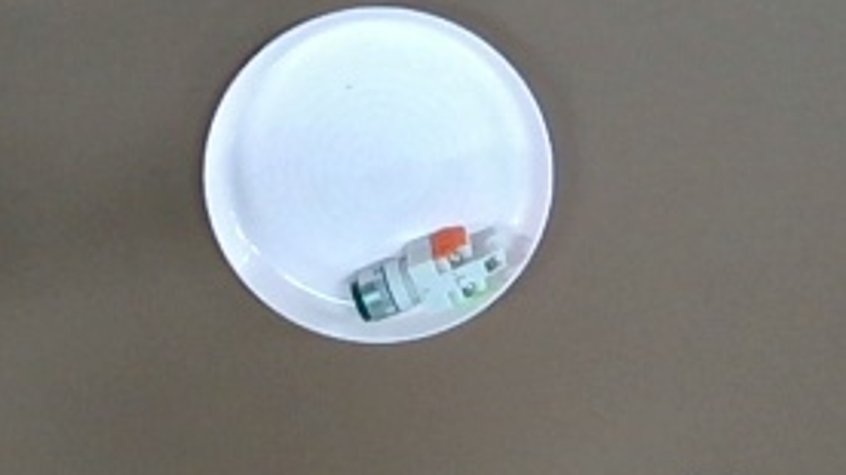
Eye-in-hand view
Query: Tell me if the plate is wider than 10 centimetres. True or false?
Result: True
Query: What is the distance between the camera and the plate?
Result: 63.8 centimetres
